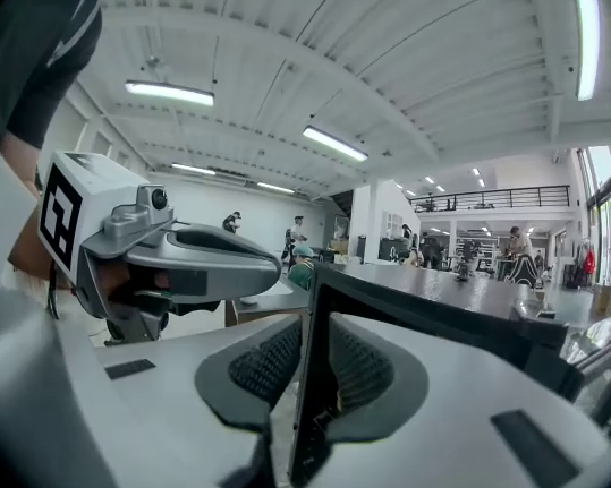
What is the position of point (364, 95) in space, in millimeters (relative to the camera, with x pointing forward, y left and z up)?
(1811, -817, 2067)

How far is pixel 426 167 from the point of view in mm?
3109

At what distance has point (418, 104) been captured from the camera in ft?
6.00

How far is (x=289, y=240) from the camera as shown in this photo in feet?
16.90

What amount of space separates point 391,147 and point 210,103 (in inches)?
141.27

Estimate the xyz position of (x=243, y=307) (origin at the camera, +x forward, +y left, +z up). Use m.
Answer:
(0.985, 0.374, -0.385)

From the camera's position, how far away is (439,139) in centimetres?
250.7

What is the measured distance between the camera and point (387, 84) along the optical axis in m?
1.64

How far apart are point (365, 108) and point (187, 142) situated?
4.70 meters

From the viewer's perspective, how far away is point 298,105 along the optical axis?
2418mm

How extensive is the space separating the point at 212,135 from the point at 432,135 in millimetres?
4964

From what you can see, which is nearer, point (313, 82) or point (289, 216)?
point (313, 82)

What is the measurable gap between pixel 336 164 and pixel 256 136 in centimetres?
224.1

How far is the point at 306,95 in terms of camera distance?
2.15 m

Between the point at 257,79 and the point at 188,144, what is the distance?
11.254 feet

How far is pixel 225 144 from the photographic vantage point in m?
3.97

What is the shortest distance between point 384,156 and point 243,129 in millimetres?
3417

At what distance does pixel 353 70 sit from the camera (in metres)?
1.54

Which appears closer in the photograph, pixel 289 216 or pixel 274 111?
pixel 274 111

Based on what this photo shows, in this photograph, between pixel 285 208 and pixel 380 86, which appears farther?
pixel 285 208

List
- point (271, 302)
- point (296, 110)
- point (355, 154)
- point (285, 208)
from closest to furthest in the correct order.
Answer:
point (271, 302)
point (296, 110)
point (355, 154)
point (285, 208)

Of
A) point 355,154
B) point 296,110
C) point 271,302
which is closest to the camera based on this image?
point 271,302

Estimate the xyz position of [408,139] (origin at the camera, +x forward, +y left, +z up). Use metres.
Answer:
(2.744, -2.081, 2.074)
